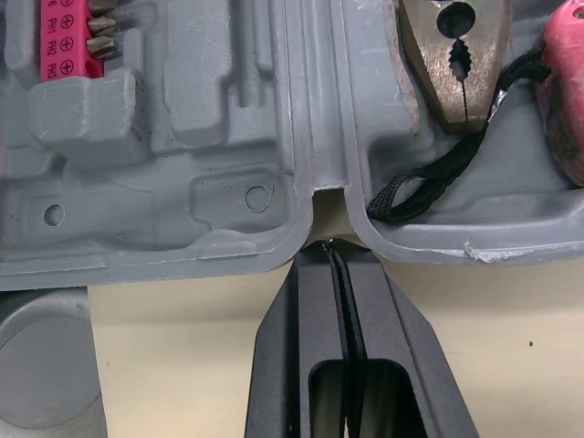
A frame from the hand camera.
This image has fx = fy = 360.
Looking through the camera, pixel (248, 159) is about 119mm away.
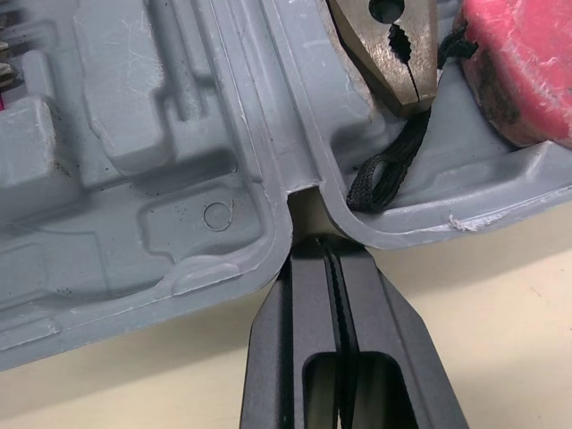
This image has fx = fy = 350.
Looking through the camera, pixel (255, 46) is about 98mm away.
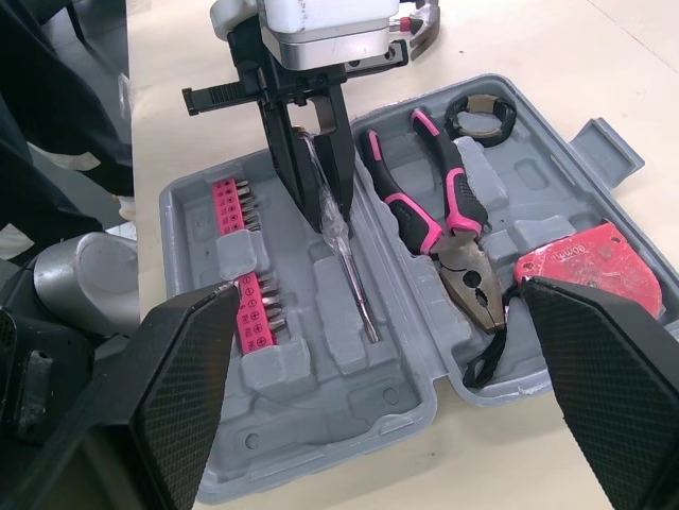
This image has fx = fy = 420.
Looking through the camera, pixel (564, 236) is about 220mm away.
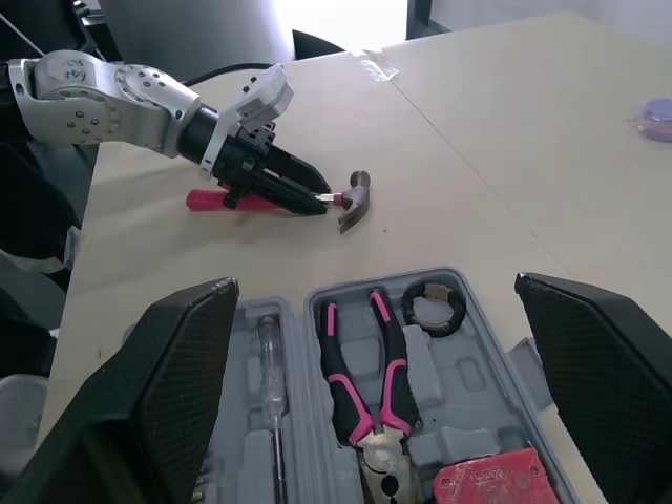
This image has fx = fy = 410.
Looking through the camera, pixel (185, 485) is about 68mm away.
